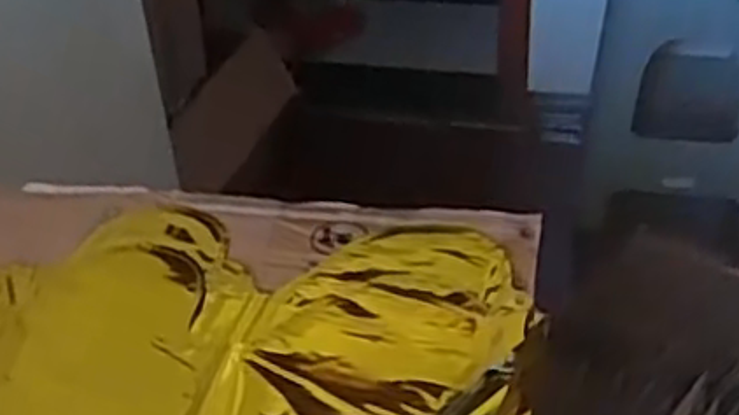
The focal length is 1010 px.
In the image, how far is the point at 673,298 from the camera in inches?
37.39

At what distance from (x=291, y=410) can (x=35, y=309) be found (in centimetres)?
18.3

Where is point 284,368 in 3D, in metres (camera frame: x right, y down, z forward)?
(-0.045, 0.088, 0.542)

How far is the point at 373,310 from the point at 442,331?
0.146ft

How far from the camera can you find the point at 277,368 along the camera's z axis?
54.3cm

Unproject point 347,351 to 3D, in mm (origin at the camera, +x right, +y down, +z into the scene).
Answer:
(-12, 81, 562)

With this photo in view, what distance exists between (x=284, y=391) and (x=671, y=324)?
506 millimetres

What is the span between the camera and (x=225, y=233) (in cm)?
67.3

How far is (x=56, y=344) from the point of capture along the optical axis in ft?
1.885

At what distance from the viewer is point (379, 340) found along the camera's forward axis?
0.573m

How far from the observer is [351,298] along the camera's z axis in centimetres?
59.7

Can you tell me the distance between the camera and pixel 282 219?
68.4cm

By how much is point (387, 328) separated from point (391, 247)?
7.5 centimetres

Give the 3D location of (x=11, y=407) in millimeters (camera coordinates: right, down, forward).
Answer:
(-189, 106, 536)

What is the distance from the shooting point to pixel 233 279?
0.627m

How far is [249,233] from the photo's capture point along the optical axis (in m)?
0.670
